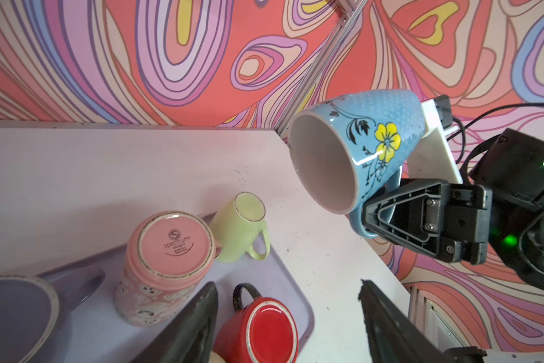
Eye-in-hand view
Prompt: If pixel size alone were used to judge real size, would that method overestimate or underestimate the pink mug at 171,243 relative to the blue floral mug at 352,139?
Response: underestimate

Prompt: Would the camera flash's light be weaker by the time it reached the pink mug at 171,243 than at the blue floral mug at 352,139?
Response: yes

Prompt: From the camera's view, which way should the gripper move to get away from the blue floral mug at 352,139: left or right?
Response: left

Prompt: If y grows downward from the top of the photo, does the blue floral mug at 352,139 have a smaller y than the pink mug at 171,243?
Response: yes

